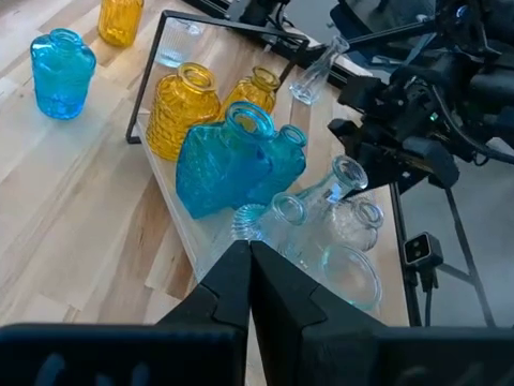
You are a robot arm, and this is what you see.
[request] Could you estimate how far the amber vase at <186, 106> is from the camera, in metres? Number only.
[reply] 0.357
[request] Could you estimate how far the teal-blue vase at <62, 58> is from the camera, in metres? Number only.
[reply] 0.378
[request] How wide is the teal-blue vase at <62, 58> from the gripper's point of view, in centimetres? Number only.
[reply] 6.5
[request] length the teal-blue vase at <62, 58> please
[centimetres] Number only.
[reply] 10.1
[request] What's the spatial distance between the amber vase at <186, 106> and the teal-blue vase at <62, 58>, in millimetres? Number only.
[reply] 152
